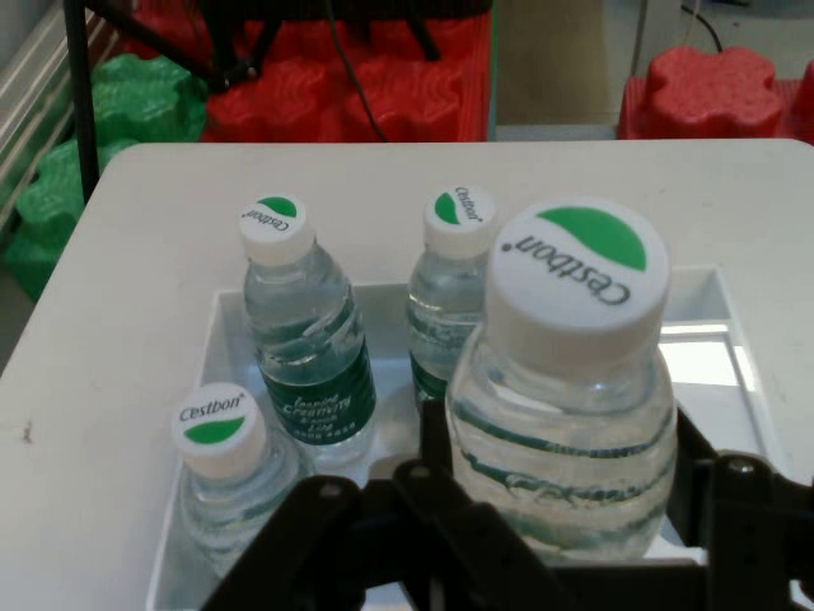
A grasp on the white-capped bottle seen at (303, 317) requires a jaw opening of about 5 centimeters.
The z-distance from the camera to the white-capped bottle seen at (303, 317) is 37 centimeters.
